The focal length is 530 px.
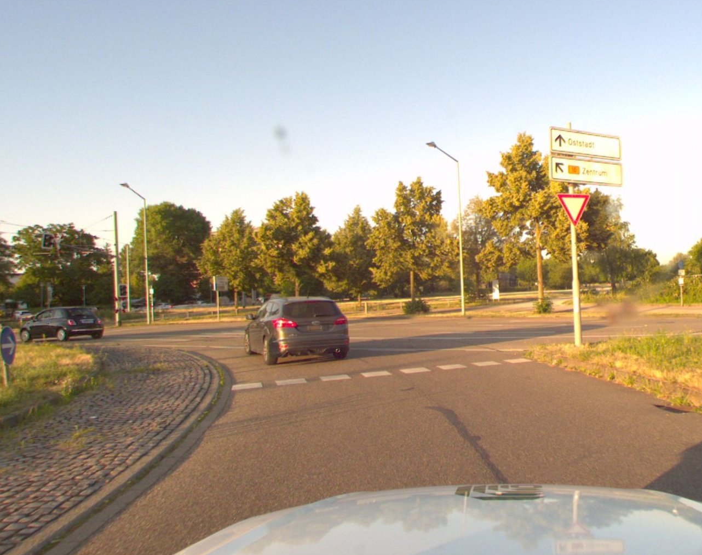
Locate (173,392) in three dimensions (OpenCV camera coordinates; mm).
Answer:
(-2584, 1760, 9219)

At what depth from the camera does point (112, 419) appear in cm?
751

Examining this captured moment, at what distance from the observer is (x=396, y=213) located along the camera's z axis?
35.3 metres

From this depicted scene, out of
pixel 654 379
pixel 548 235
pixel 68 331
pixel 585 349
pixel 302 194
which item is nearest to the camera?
pixel 654 379

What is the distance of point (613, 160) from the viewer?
36.9 ft

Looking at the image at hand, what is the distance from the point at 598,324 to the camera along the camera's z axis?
2032cm

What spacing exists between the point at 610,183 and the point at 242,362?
9.55m

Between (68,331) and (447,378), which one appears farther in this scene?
(68,331)

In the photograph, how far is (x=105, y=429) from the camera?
6.96 meters

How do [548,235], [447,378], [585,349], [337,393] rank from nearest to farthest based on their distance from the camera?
[337,393]
[447,378]
[585,349]
[548,235]

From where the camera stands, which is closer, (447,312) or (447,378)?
(447,378)

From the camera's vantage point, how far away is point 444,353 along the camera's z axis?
12717 millimetres

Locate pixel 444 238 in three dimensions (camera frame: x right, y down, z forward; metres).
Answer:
(6.28, -2.53, 34.50)

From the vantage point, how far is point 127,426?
6.99 metres

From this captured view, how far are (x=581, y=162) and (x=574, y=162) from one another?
197mm

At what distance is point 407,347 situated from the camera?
14693 mm

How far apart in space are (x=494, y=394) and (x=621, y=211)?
175ft

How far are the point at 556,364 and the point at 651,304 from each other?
80.4ft

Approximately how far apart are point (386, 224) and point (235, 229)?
75.8ft

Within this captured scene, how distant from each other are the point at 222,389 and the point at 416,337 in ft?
32.5

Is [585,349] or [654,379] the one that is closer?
[654,379]

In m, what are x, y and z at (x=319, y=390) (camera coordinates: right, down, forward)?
(-0.41, 1.78, 8.88)

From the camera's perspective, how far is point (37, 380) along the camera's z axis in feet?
34.8
